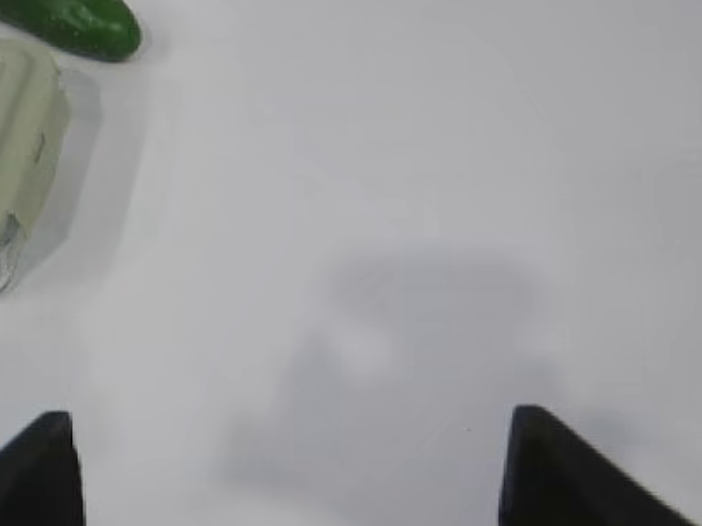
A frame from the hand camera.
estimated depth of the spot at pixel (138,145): 47cm
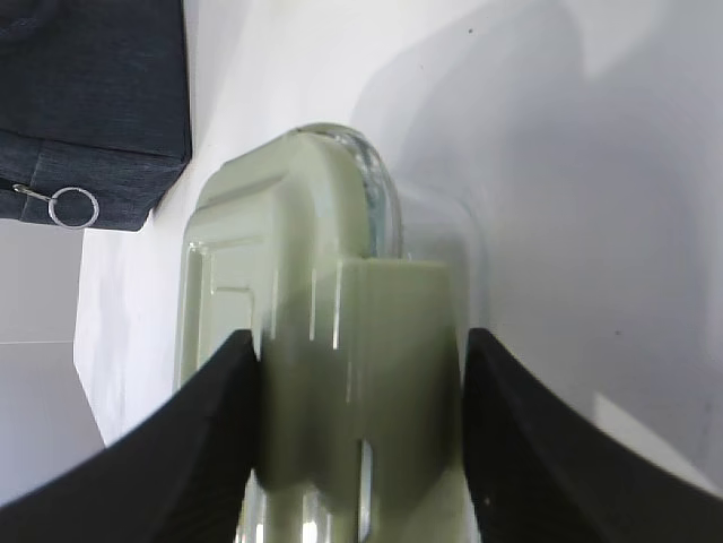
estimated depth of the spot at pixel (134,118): 37cm
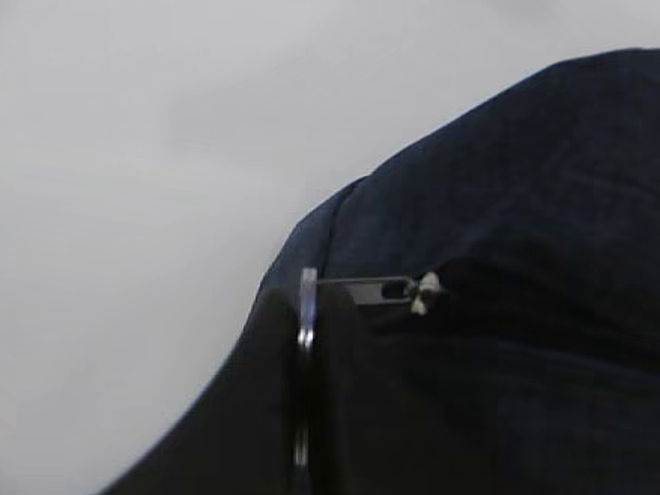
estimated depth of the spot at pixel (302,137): 32cm
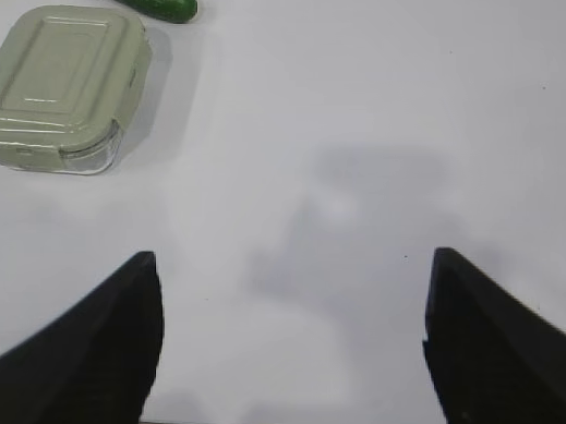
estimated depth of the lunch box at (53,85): 38cm
